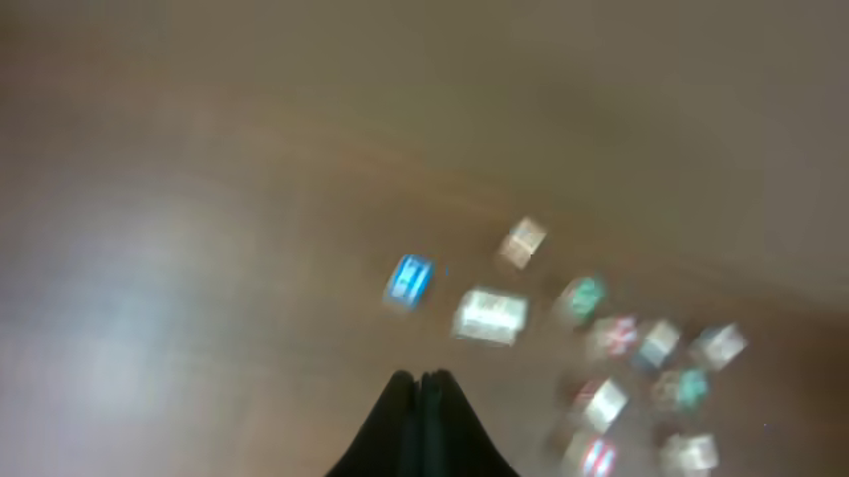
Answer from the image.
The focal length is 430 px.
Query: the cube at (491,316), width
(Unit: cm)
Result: 6.7 cm
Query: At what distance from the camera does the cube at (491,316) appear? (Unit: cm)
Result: 42.0 cm
